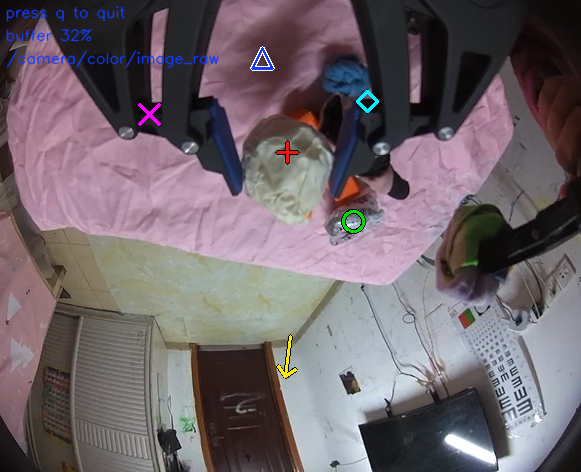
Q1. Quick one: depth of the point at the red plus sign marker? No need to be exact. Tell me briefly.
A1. Estimated at 4 inches.

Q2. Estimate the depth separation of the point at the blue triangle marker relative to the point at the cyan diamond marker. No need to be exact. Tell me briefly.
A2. Looks like 2 inches.

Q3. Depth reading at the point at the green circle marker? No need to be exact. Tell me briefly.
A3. Looks like 8 inches.

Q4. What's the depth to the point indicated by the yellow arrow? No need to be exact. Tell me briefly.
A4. Around 85 inches.

